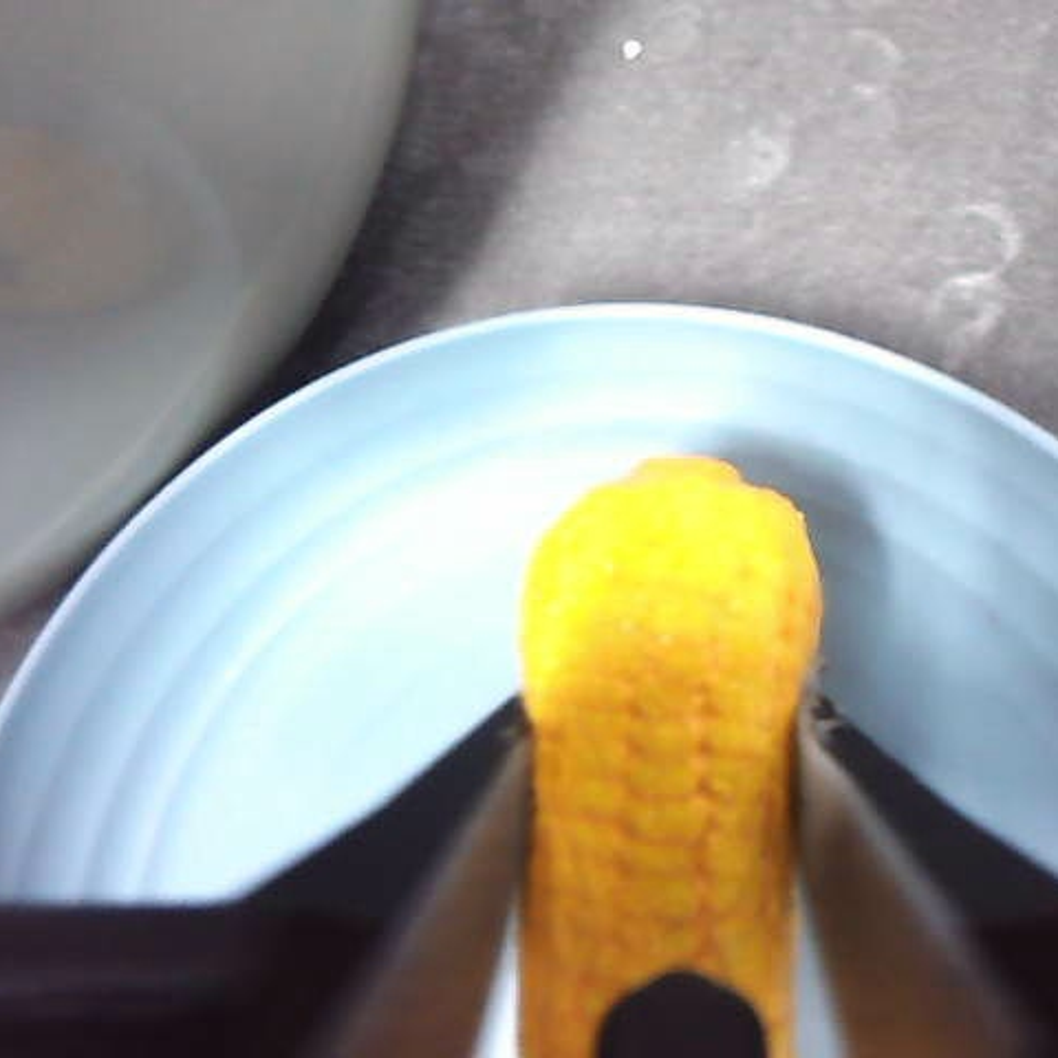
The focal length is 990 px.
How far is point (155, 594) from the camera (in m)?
0.159
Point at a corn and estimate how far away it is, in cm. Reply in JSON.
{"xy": [671, 618], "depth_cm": 11.6}
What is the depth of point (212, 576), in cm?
16.1
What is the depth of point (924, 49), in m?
0.171
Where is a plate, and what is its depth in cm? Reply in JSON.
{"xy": [292, 629], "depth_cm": 16.6}
